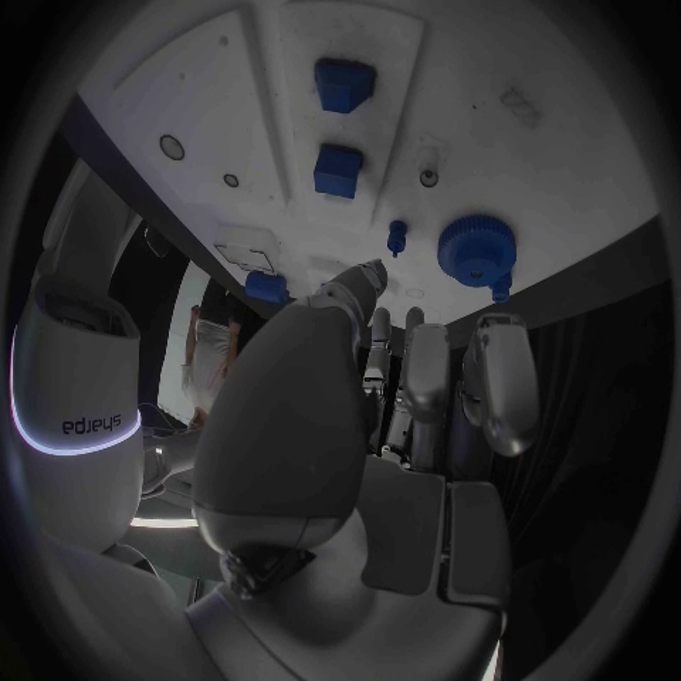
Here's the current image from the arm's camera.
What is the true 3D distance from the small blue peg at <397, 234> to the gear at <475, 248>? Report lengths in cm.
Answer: Best guess: 5.5 centimetres.
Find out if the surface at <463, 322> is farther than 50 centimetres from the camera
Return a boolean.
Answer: False
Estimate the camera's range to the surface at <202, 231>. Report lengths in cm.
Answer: Estimated at 18.9 centimetres.
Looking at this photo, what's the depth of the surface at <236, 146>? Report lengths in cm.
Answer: It's roughly 8.0 centimetres from the lens.
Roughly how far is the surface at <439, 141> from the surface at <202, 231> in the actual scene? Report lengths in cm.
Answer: Roughly 25.9 centimetres.
